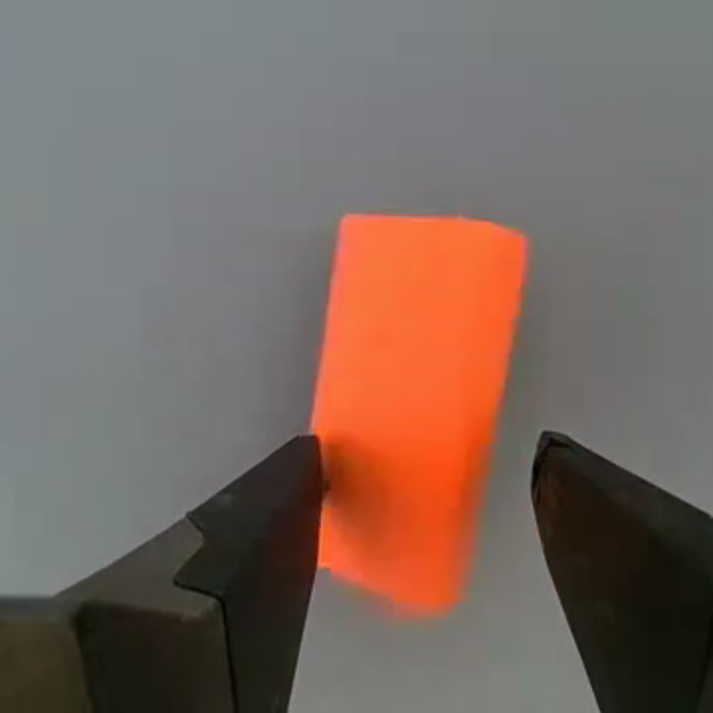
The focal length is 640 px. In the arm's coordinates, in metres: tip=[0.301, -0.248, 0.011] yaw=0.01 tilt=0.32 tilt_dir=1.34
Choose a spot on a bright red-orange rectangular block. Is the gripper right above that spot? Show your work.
Bright red-orange rectangular block: pixel (410, 407)
Going straight down, the gripper lands at: (426, 475)
Error right in the image ≈ -0.003 m
Error up in the image ≈ 0.013 m
Image right, in the arm's axes = (cos(yaw), sin(yaw)) = (cos(0.01), sin(0.01)) = (1.000, 0.010)
Image up, in the arm's axes = (-sin(yaw), cos(yaw)) = (-0.010, 1.000)
Move = error right · image right + error up · image up = -0.003 · (1.000, 0.010) + 0.013 · (-0.010, 1.000) = (-0.003, 0.013) m
Target = tip + move = (0.301, -0.248) + (-0.003, 0.013) = (0.298, -0.235) m
Distance to move = √((-0.003)² + 0.013²) = 0.013 m
Lined up (within 0.02 m)? 0.013 < 0.02, so yes
